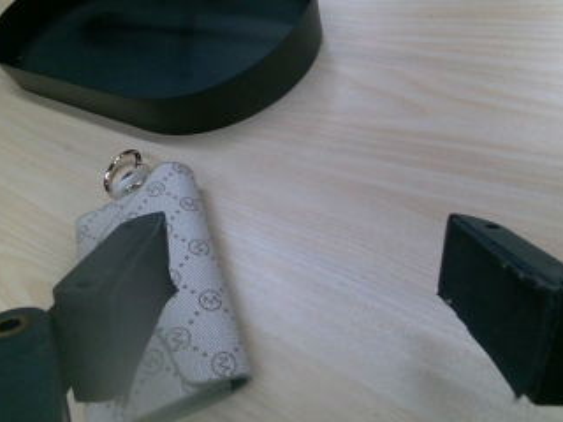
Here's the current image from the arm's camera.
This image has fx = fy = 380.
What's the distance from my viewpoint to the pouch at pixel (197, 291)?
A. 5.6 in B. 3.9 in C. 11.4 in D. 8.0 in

A. 5.6 in

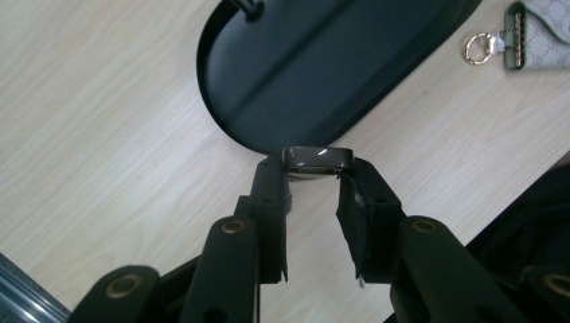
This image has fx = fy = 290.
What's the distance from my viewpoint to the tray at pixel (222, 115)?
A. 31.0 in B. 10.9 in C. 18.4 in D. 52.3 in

B. 10.9 in

